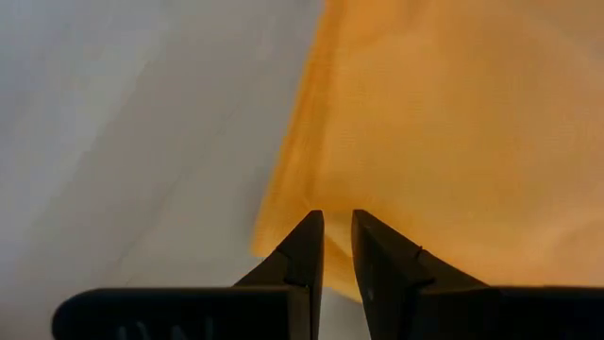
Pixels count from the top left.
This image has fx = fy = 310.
Quick sanity check: the spot at pixel 469,219 more than 60 mm out from the camera? Yes
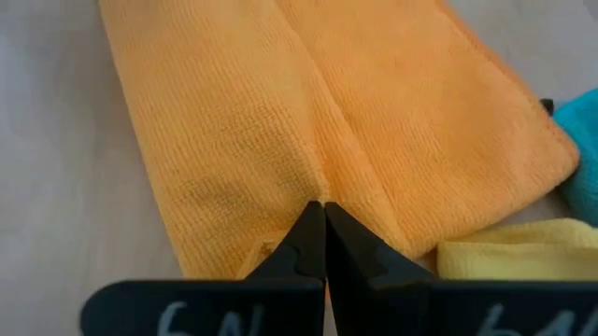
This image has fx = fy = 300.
Quick sanity check: the spot at pixel 136,21 more than 300 mm out from the camera? No
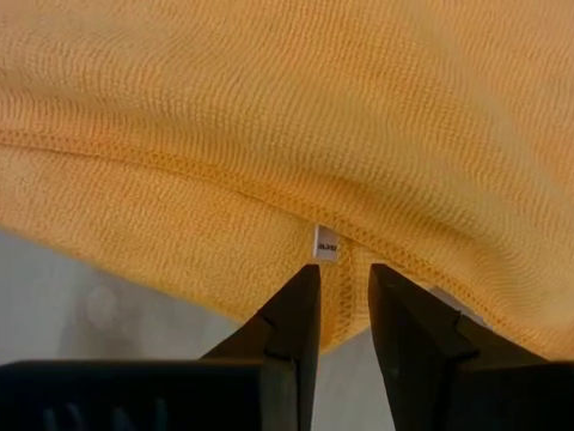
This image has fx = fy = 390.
Quick sanity check: the spot at pixel 339,150 more than 200 mm out from the camera? No
